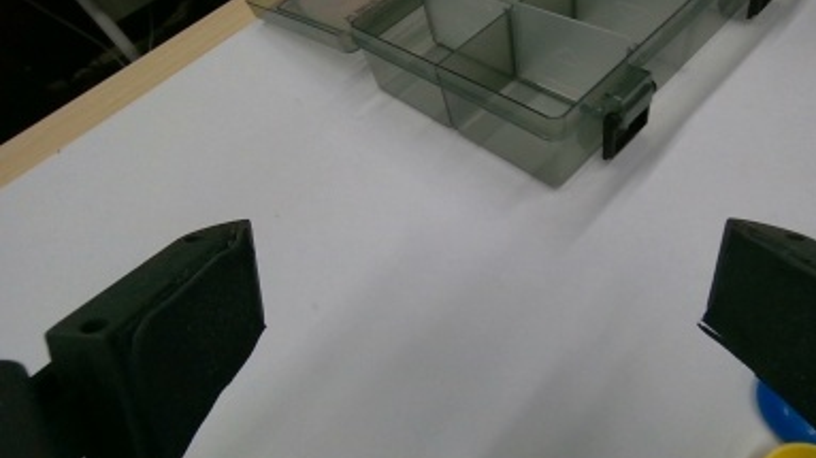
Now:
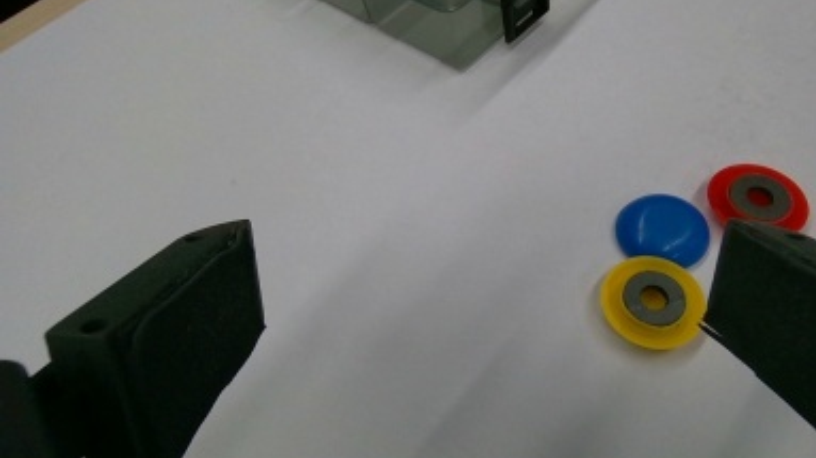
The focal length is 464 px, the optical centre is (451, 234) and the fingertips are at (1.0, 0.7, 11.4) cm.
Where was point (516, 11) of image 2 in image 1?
[619, 133]
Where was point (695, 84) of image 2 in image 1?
out of view
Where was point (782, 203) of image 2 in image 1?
out of view
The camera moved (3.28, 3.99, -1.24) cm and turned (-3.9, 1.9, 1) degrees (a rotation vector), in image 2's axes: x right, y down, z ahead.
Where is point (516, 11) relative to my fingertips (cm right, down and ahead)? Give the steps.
In image 1: (619, 133)
Lens distortion: small
Without the rotation = (619, 133) rotated by (3.9, -1.9, -1) degrees = (602, 98)
Shift in y = 98 - 11 = 87 px
Pixels from centre = 98 - 234 = -136 px
Depth = (focal length × move down - pixels from centre × move ahead) / shift = (464 × 3.99 - (-136) × (-1.24)) / 87 = (1851.36 - 168.64) / 87 = 1682.72 / 87 = 19.3 cm
Right of the camera = (x - centre x) × depth / focal length = (516 - 451) × 19.3 / 464 = 2.7 cm
Down from the camera = (y - centre y) × depth / focal length = (11 - 234) × 19.3 / 464 = -9.3 cm
From the fingertips = (right, down, depth) - fingertips = (2.7, -9.3, 19.3) - (1.0, 0.7, 11.4) = (1.7, -10.0, 7.9) cm
Would the fingertips close on that exact spot? no
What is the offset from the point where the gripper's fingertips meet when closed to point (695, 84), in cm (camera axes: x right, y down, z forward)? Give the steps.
In image 1: out of view, so can't triangulate
Estimated depth ≈ 18.4 cm
Right of the camera = (x - centre x) × depth / focal length = (695 - 451) × 18.4 / 464 = 9.7 cm
Down from the camera = (y - centre y) × depth / focal length = (84 - 234) × 18.4 / 464 = -5.9 cm
From the fingertips = (right, down, depth) - fingertips = (9.7, -5.9, 18.4) - (1.0, 0.7, 11.4) = (8.7, -6.6, 7.0) cm
Would the fingertips close on that exact spot? no
